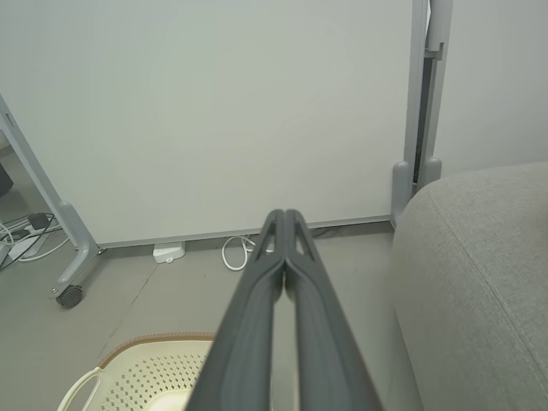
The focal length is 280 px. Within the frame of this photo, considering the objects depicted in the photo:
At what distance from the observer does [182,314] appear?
71.9cm

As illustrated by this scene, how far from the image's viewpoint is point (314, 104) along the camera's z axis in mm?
632

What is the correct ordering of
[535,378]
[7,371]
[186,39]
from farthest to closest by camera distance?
[7,371], [186,39], [535,378]

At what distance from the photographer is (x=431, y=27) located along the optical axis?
0.54 m

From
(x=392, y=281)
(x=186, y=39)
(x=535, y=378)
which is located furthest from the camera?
(x=186, y=39)

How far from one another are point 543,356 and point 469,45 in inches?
23.64

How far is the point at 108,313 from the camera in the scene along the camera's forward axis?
0.77 meters

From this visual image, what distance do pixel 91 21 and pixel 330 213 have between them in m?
0.71

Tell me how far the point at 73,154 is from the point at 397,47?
32.78 inches

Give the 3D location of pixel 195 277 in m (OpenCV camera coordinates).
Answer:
(-0.228, 0.210, 0.821)

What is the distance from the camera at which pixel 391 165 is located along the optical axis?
0.70 meters

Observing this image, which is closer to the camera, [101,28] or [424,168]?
[101,28]

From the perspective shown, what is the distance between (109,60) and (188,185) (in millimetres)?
334

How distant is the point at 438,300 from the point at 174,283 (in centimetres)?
70.7

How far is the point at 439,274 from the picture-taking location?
1.018 ft

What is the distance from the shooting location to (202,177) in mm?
758

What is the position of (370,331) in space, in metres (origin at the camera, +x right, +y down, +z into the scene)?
(0.206, 0.271, 0.586)

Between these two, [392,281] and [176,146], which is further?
[176,146]

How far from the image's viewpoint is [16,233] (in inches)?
47.03

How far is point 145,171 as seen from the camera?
2.492ft

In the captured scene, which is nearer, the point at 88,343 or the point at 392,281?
the point at 392,281

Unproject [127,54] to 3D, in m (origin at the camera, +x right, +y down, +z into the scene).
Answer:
(-0.318, -0.328, 0.606)

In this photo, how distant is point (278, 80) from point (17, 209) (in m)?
1.73
